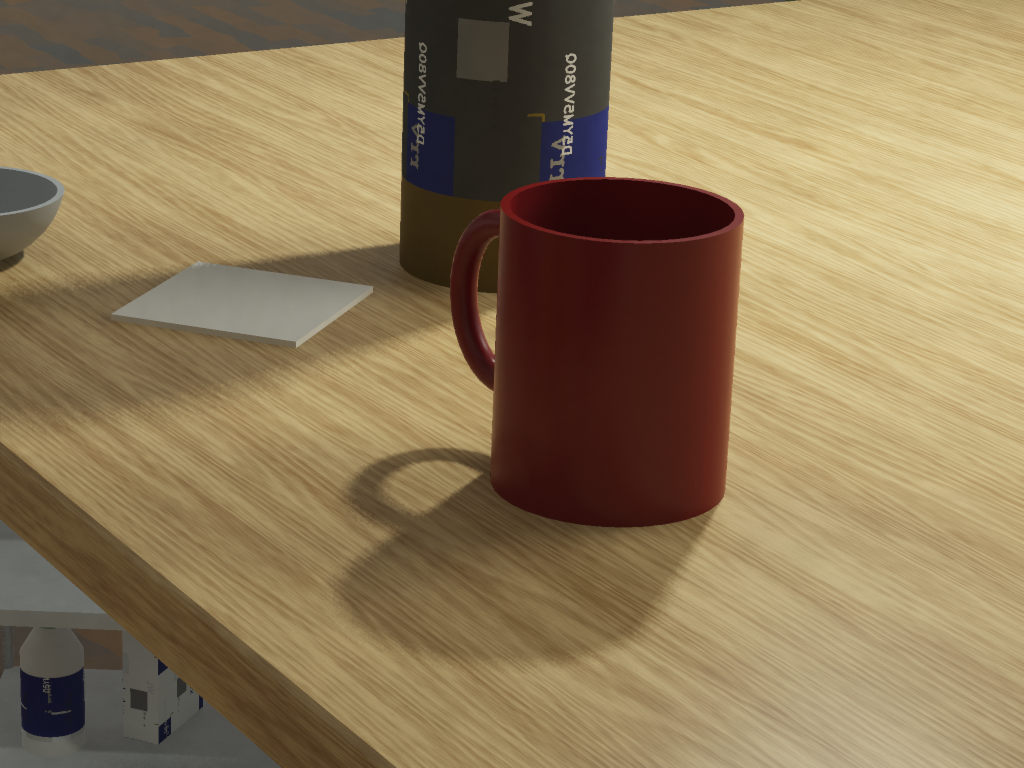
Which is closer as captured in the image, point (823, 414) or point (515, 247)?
point (515, 247)

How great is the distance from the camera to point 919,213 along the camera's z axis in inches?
49.75

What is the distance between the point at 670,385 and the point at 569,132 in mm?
261

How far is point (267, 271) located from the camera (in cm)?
112.7

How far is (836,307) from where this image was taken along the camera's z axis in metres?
1.118

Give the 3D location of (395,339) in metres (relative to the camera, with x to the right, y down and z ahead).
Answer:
(-0.046, -0.018, 1.056)

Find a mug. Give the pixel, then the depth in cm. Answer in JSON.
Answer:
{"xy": [606, 346], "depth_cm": 85.9}

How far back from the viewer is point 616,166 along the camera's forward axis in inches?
52.17

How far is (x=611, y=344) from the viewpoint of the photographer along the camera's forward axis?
2.816ft

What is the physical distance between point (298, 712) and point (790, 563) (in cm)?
18.5

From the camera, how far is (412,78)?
1.113m

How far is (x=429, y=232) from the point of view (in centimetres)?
112.2

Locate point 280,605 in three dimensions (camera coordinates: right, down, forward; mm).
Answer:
(-71, 68, 810)

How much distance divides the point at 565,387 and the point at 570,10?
267 millimetres

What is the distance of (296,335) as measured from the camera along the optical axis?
3.436ft

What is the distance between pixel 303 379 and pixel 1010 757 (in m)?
0.364

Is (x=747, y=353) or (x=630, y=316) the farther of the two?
(x=747, y=353)

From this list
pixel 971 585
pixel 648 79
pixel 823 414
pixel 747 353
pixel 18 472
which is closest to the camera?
pixel 971 585
